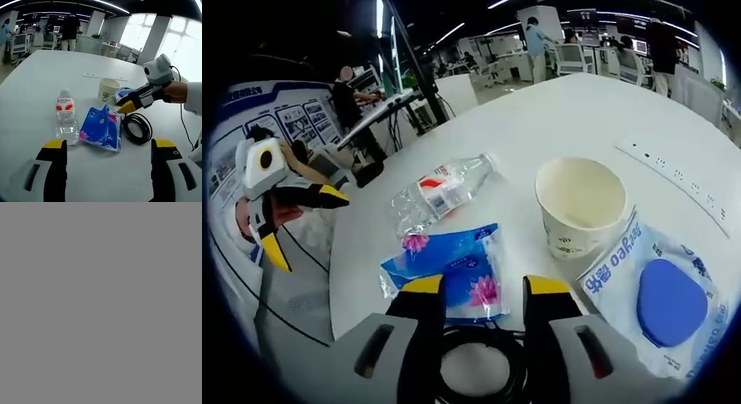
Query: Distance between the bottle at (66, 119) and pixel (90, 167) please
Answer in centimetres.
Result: 11.9
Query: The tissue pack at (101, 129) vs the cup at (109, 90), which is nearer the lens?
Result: tissue pack
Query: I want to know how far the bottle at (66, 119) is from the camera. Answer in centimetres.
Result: 19.7
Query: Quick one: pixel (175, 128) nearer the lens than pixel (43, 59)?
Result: Yes
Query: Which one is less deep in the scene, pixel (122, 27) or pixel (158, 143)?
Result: pixel (158, 143)
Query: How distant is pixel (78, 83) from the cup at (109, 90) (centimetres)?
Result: 17.9
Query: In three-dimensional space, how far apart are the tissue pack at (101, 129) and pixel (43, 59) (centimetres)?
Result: 64.9
